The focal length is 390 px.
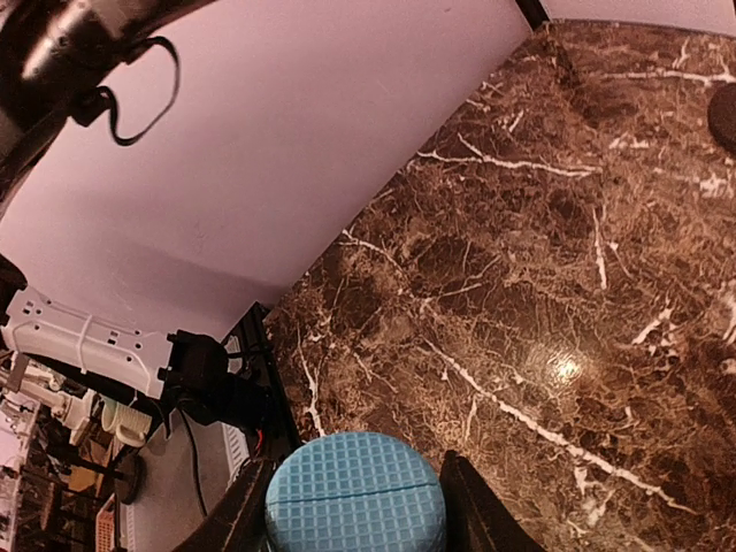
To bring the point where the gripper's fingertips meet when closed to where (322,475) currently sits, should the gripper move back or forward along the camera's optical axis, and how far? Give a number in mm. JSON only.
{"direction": "back", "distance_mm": 20}

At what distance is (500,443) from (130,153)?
21.63 inches

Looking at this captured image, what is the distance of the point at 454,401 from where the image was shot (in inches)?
12.52

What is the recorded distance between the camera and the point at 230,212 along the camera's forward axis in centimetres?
55.7

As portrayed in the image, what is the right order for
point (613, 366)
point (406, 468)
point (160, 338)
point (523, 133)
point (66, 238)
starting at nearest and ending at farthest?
point (406, 468), point (613, 366), point (160, 338), point (523, 133), point (66, 238)

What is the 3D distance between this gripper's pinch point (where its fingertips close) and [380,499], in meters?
0.027

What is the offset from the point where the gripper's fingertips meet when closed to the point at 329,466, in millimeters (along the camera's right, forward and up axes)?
(-6, -18, 13)

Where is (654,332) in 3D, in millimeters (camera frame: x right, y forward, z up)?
(216, 229, -41)

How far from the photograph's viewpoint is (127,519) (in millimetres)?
580

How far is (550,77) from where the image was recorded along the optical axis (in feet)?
1.462

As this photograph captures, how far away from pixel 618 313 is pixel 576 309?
1.42 inches

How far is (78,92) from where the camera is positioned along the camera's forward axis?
16.7cm

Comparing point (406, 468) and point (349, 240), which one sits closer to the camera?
point (406, 468)

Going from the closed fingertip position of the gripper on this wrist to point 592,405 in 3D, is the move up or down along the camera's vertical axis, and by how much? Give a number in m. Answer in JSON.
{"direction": "down", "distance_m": 0.040}

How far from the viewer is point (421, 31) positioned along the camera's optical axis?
0.528 m

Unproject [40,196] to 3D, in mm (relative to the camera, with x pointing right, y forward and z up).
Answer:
(-454, 431, 116)

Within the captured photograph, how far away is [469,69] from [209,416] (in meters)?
0.643

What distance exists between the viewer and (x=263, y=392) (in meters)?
0.464

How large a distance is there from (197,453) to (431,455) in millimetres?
401

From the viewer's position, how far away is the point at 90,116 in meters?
0.193

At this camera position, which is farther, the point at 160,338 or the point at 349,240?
the point at 349,240

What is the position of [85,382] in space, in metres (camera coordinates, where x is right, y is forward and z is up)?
(-0.478, 0.564, -0.185)

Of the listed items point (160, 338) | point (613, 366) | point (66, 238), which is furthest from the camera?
point (66, 238)

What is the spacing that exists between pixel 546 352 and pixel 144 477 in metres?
0.724

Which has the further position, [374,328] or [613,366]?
[374,328]

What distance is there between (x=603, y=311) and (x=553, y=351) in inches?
2.02

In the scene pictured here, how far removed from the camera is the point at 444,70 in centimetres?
57.1
